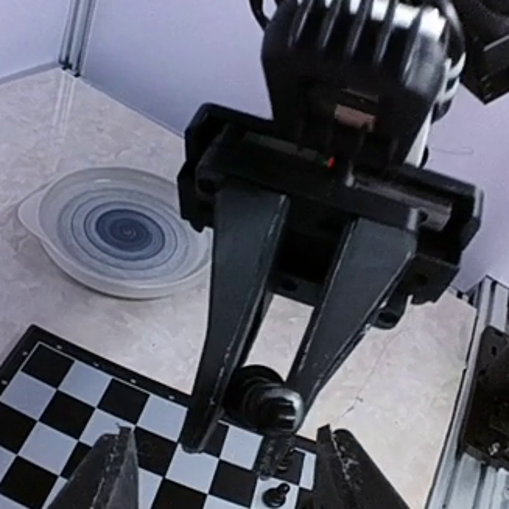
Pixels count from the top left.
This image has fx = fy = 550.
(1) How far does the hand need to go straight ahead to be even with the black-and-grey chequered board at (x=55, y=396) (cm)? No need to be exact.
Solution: ~20 centimeters
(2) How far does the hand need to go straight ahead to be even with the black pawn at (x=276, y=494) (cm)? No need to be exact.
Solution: ~15 centimeters
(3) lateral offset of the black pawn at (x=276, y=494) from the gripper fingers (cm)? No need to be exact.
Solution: Right 4 centimeters
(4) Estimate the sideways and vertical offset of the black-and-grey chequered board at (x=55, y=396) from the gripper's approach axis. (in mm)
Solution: Left 118 millimeters / down 213 millimeters
